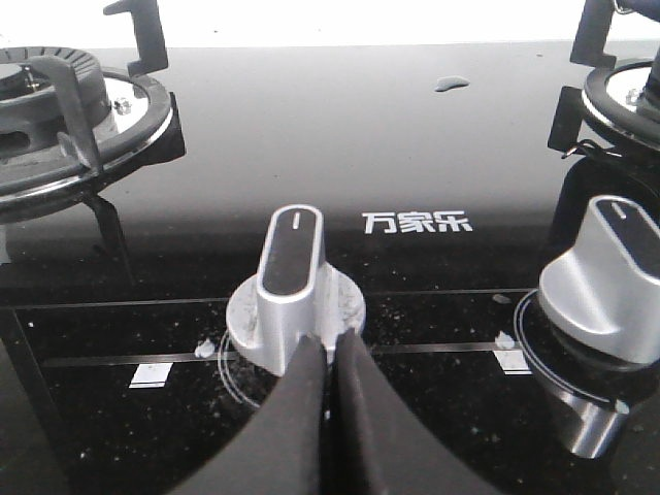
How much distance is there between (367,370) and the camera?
8.5 cm

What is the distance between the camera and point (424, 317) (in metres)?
0.179

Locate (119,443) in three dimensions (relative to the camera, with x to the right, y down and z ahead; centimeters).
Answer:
(-5.8, 5.9, 14.1)

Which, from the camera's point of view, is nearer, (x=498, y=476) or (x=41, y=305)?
(x=498, y=476)

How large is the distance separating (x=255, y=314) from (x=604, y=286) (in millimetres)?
102

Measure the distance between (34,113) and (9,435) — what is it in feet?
0.554

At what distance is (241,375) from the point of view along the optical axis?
0.519 ft

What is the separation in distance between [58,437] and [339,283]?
0.091m

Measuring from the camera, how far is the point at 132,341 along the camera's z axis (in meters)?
0.171

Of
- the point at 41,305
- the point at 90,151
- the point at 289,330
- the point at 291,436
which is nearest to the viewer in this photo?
the point at 291,436

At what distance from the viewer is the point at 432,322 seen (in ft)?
0.580

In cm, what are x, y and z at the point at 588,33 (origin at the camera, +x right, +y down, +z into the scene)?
(18.2, -13.6, 36.2)

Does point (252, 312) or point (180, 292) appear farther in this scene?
point (180, 292)

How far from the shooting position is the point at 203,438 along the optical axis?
141mm

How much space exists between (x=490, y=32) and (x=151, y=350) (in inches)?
19.38

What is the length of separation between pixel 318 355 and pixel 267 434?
30mm

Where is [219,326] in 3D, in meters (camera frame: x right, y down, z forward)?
(-0.038, 0.034, 0.176)

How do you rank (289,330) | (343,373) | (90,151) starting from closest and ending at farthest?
(343,373)
(289,330)
(90,151)

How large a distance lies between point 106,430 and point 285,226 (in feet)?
0.249

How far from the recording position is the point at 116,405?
15.1 cm

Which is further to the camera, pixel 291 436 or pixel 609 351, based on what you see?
pixel 609 351

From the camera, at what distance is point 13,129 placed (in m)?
0.250

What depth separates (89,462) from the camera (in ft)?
0.448
